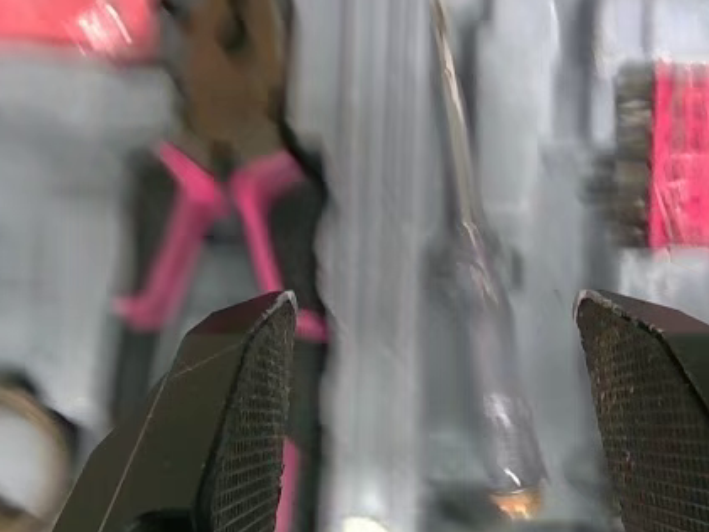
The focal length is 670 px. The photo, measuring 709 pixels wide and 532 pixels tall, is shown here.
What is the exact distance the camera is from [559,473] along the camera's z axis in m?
0.174

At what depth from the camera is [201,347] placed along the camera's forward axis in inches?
3.13

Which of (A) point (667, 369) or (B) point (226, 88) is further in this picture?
(B) point (226, 88)

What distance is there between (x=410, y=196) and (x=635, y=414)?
91 millimetres

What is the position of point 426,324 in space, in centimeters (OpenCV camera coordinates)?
(1.9, 1.5, 16.9)

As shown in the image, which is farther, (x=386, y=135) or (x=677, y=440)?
(x=386, y=135)

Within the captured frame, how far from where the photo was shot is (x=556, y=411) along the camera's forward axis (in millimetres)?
173

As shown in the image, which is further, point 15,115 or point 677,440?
point 15,115

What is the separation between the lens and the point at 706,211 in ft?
0.537

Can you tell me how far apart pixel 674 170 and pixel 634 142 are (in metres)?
0.012

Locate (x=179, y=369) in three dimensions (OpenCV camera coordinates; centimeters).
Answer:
(-2.0, 1.2, 7.6)

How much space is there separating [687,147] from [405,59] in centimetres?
7.5

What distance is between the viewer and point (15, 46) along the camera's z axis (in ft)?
0.545

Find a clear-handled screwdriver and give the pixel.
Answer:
(469, 246)

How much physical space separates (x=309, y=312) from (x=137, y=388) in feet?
0.155

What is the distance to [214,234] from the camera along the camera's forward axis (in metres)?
0.169

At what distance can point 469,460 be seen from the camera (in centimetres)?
17.2

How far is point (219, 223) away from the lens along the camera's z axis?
0.551ft
